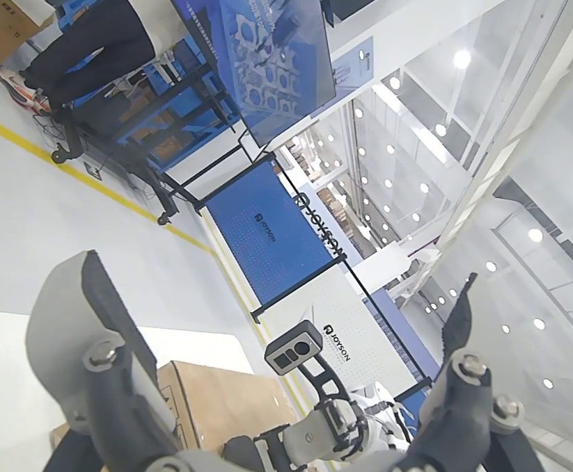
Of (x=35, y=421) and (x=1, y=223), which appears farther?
(x=1, y=223)

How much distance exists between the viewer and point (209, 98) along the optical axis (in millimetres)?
2446

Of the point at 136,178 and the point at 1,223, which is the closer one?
the point at 1,223

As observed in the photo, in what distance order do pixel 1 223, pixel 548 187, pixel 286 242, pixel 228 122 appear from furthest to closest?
pixel 548 187
pixel 286 242
pixel 228 122
pixel 1 223

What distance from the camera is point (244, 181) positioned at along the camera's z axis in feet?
12.49

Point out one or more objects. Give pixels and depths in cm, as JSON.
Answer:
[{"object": "box", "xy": [217, 395], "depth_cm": 35.3}]

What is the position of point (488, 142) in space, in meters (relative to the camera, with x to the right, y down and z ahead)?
(2.857, -1.336, 4.664)

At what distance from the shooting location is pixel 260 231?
3614 millimetres

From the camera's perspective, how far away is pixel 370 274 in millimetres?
5740

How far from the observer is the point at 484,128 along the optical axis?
465.5 centimetres

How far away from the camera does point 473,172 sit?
5.11 meters

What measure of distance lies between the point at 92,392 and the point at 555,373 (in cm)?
743.4

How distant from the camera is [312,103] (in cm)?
281.1

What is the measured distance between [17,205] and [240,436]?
1.57 meters

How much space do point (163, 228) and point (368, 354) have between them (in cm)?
211.4

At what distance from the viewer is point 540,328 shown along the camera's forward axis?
5263 millimetres

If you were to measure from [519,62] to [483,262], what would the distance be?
131.42 inches

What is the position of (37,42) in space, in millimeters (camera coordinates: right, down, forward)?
(-1765, -1374, 2386)
